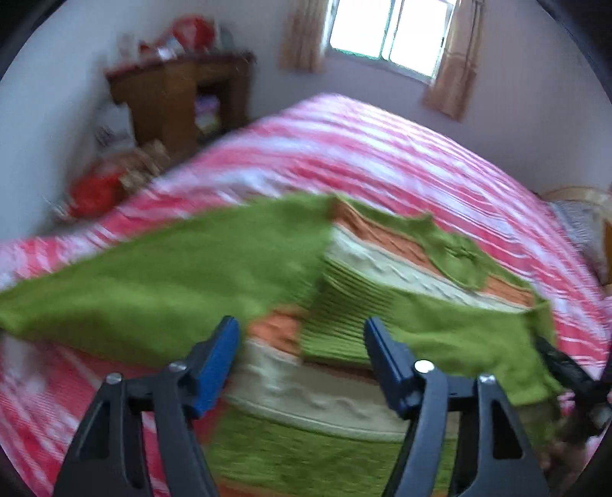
Estimate depth: the green sweater located at 357,392. Roughly is fine.
Roughly 12 cm from the viewpoint.
i need the depth for pixel 207,279
Roughly is fine.
15 cm or so.
depth check: pixel 395,137 beyond pixel 201,91? Answer yes or no.
no
farther from camera: pixel 339,459 or pixel 250,68?
Pixel 250,68 is deeper.
